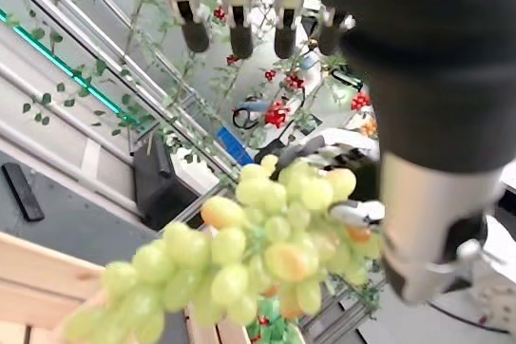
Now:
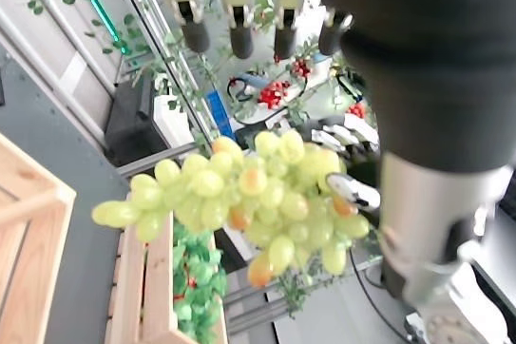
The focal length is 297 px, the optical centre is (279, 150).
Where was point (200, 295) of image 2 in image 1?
[275, 329]
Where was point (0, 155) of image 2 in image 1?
[57, 268]
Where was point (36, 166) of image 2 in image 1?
[90, 266]
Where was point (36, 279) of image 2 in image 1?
out of view
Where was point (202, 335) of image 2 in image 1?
out of view
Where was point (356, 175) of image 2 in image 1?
hidden
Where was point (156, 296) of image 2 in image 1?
out of view
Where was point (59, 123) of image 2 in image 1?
[95, 213]
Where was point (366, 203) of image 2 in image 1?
hidden
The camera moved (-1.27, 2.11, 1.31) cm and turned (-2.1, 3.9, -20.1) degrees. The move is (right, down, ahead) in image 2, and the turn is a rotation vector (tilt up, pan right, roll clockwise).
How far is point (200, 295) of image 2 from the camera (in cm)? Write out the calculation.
Same point in image 1: (275, 329)
Lens distortion: small
Corrected for the turn = (275, 329) rotated by (2.1, -3.9, 20.1) degrees = (197, 301)
Disparity in y = 301 - 295 = 6 px, too small to triangulate
Depth by eye ≈ 66.8 cm
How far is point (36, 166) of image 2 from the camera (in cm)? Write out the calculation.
Same point in image 1: (90, 266)
Lens distortion: small
Corrected for the turn = (90, 266) rotated by (2.1, -3.9, 20.1) degrees = (34, 181)
Disparity in y = 181 - 166 = 15 px
Pixels from centre = 181 - 150 = 31 px
Depth = (focal length × move down - pixels from centre × move ahead) / disparity = (297 × 2.11 - 31 × 1.31) / 15 = (626.67 - 40.61) / 15 = 586.06 / 15 = 39.1 cm
